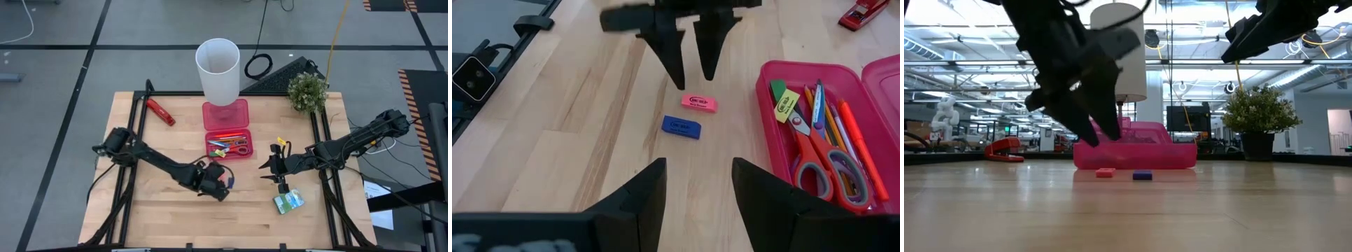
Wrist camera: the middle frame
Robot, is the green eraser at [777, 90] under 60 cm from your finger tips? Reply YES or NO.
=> YES
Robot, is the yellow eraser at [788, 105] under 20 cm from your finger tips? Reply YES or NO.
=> NO
